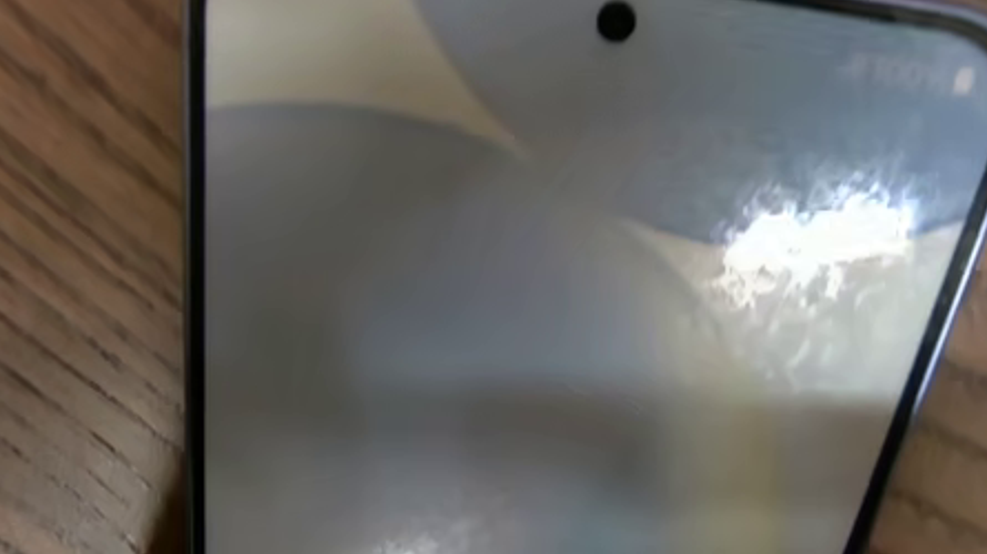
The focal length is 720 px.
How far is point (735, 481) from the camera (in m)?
0.09
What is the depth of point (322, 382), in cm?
8.3
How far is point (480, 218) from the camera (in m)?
0.08
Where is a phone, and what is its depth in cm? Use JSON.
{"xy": [591, 211], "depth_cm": 7.6}
